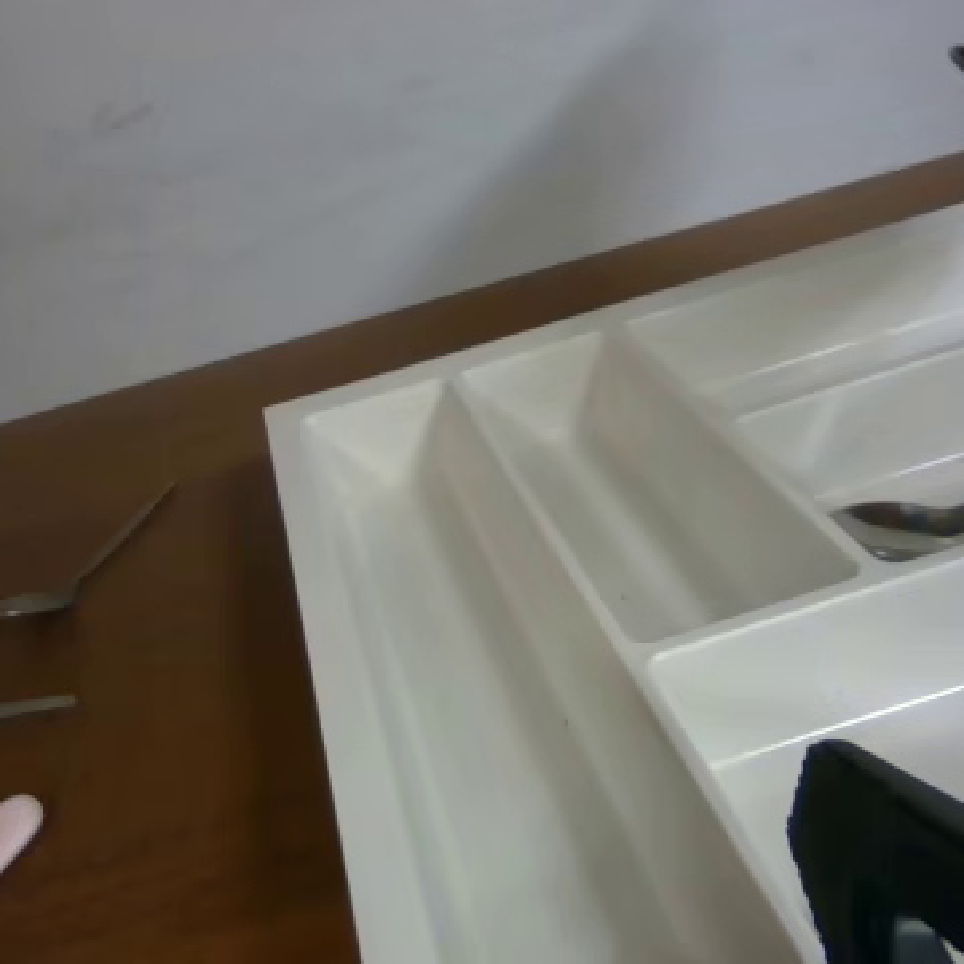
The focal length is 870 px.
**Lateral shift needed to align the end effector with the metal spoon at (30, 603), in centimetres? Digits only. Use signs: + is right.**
-17.5

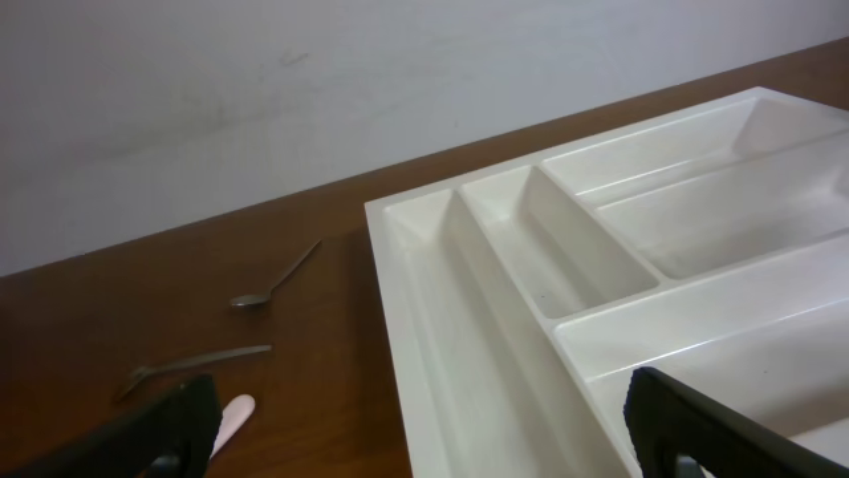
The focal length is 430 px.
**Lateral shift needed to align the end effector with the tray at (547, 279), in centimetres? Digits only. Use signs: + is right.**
10.1

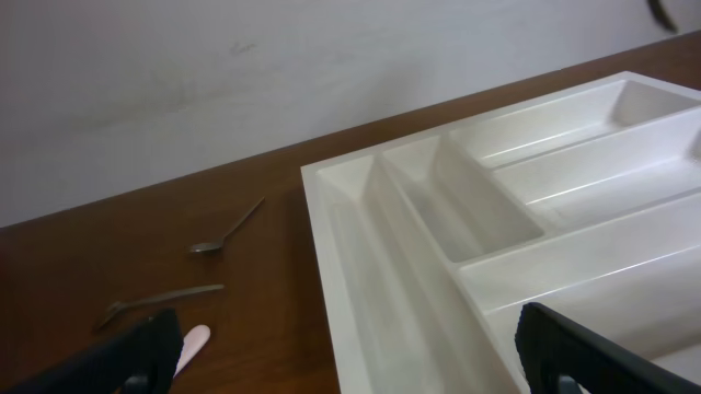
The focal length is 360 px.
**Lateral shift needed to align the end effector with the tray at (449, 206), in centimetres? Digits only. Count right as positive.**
10.7

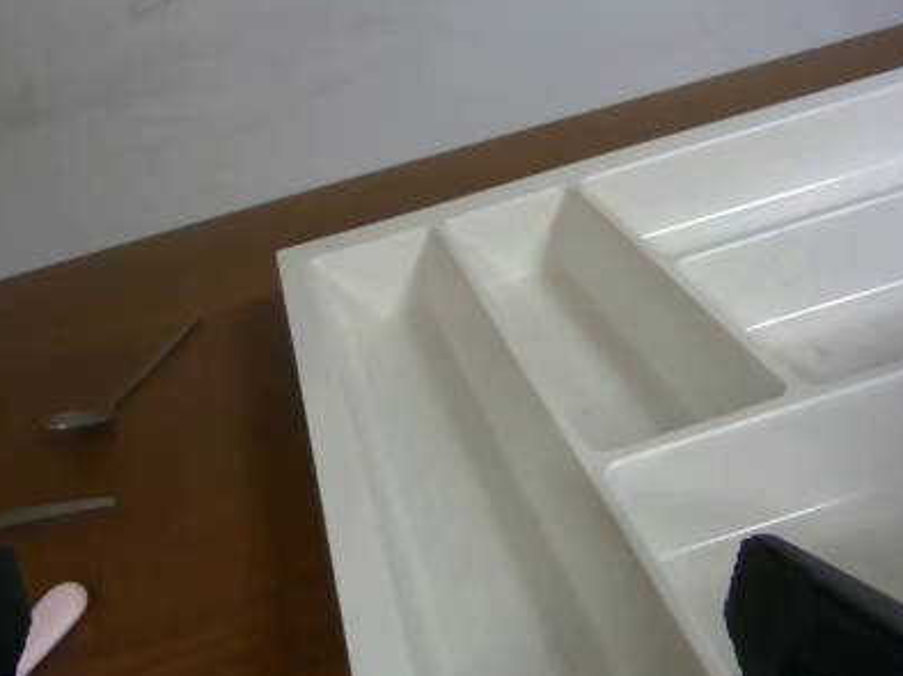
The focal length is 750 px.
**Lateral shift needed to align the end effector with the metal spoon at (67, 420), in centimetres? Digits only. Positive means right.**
-18.0

